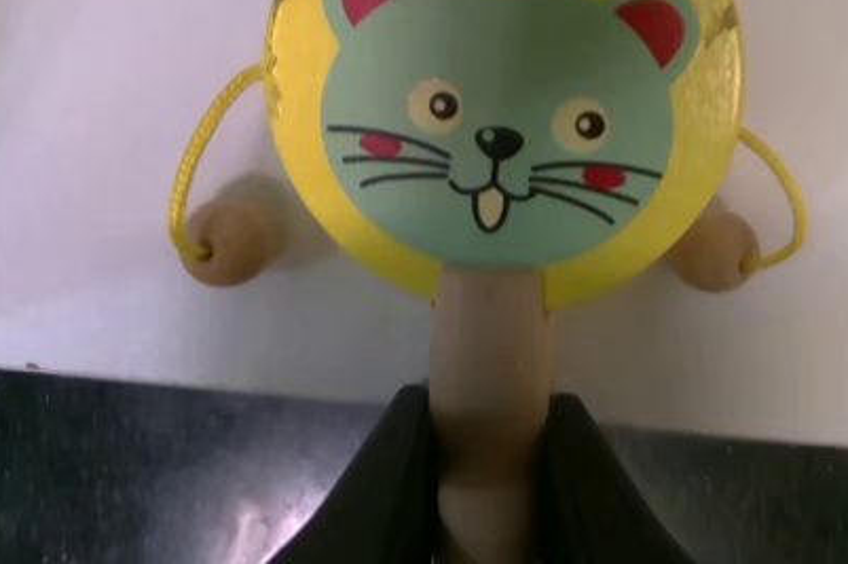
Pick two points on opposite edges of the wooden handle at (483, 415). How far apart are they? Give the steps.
True span ≈ 1.3 cm
Edges: (432, 415), (546, 415)
Span in the image = 546 - 432 = 114 px
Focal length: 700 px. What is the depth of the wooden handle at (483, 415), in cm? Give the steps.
Depth = focal length × true span / span in the image = 700 × 1.3 / 114 = 8.0 cm
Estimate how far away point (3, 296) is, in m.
0.098
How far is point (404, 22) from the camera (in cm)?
7.3
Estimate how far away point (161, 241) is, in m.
0.101
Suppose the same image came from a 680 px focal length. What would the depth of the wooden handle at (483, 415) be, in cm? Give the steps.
Depth = focal length × true span / span in the image = 680 × 1.3 / 114 = 7.8 cm
